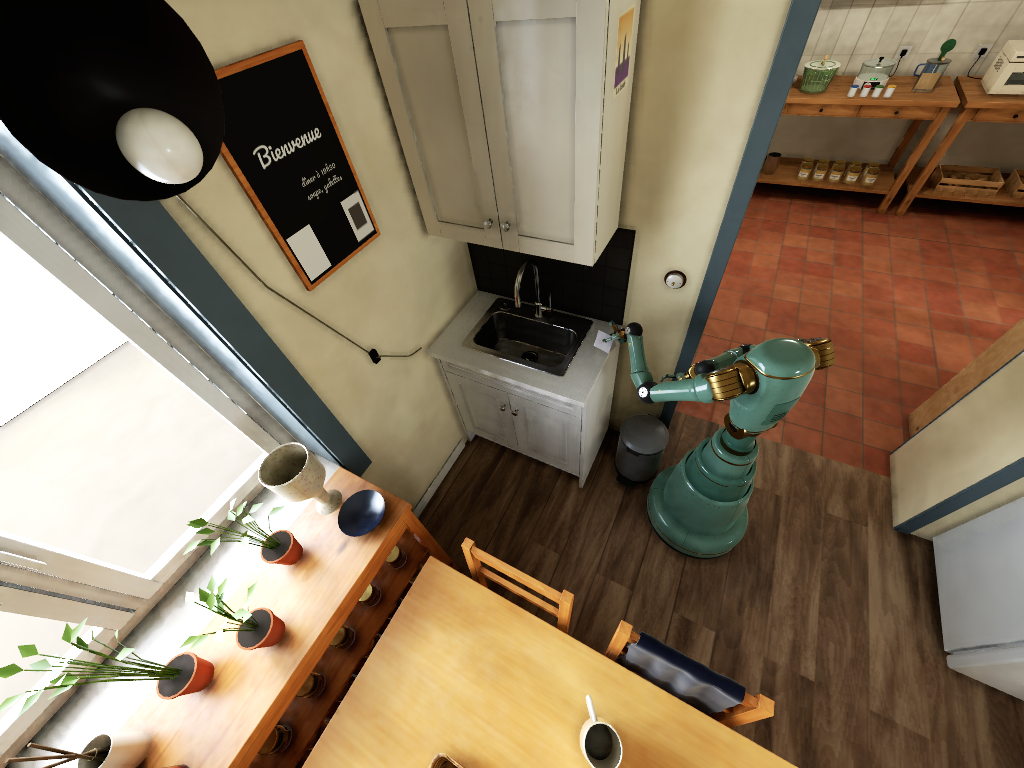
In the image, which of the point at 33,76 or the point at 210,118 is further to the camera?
the point at 210,118

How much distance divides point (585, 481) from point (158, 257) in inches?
82.25

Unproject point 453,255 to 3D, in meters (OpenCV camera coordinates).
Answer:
(-0.279, -0.613, 1.861)

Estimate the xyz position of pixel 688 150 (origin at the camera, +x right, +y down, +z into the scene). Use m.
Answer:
(0.548, -0.725, 1.211)

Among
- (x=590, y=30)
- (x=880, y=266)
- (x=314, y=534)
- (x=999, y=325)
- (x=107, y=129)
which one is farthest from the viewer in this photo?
(x=880, y=266)

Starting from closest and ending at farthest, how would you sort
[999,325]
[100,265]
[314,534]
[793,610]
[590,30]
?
[590,30] → [100,265] → [314,534] → [793,610] → [999,325]

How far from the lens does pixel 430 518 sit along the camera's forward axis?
90.15 inches

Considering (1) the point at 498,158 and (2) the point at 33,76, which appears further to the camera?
(1) the point at 498,158

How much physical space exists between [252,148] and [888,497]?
3.11m

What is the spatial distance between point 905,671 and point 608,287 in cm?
204.1

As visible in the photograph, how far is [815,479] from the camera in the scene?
2179mm

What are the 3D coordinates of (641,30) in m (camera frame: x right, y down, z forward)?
(0.352, -0.961, 1.061)

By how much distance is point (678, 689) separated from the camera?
3.711 ft

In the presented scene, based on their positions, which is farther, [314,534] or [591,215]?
[314,534]

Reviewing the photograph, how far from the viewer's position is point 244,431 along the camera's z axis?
142.4cm

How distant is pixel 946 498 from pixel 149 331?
3038 millimetres

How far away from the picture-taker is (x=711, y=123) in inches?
44.72

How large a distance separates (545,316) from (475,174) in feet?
2.57

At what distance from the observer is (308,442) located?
61.68 inches

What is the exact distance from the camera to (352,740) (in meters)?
1.13

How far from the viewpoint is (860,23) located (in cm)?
328.7

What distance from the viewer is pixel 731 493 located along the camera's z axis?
1.63m

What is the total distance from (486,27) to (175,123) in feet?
2.52
